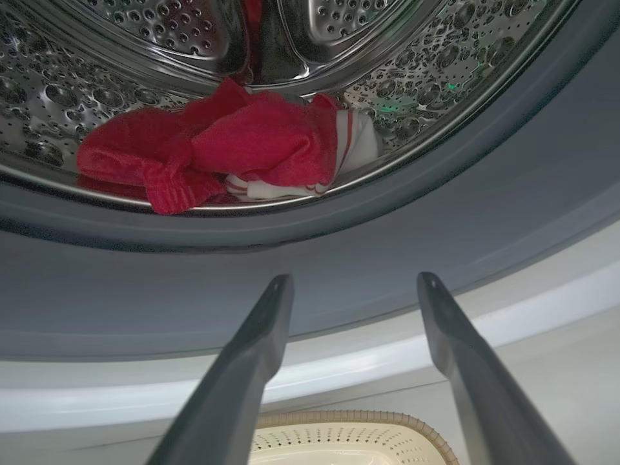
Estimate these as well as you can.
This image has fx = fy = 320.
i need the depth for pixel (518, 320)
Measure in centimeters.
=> The camera is 15.2 cm from pixel (518, 320).
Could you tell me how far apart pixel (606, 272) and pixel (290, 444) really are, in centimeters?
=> Roughly 25.9 cm.
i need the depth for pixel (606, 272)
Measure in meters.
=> Looks like 0.124 m.
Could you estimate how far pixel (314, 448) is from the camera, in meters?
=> I'd say 0.270 m.
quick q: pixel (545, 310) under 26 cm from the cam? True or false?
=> True
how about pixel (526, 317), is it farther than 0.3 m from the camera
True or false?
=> False
